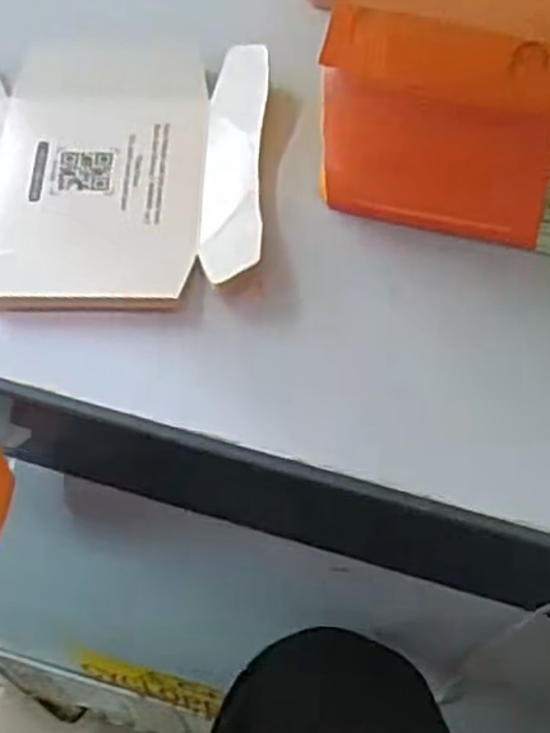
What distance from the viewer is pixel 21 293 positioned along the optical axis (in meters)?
0.442

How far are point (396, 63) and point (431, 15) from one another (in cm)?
2.5

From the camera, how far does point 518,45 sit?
36.4cm

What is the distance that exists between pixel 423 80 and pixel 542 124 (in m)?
0.054

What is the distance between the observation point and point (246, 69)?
51.0 centimetres

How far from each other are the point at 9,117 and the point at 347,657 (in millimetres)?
345

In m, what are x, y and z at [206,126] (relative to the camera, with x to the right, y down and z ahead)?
(-0.036, -0.126, 0.498)

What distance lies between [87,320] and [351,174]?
0.145m

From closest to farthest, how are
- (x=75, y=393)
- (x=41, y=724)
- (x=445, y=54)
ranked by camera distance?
(x=445, y=54) → (x=75, y=393) → (x=41, y=724)

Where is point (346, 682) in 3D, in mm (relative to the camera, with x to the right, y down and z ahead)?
(38, 170, 458)

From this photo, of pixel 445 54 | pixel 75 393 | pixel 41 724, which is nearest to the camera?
pixel 445 54

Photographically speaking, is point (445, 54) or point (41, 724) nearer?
point (445, 54)

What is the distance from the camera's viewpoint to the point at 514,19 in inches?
14.15

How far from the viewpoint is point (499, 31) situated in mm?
363

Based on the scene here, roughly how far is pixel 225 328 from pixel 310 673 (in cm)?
19.1

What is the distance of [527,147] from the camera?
396 mm

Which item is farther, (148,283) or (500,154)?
(148,283)

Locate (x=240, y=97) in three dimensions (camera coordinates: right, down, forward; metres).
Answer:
(-0.017, -0.142, 0.502)

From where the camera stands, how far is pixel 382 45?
381 millimetres

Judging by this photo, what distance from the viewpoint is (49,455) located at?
47.2 centimetres

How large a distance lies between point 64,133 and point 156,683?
0.564 metres

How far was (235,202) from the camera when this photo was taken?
464mm
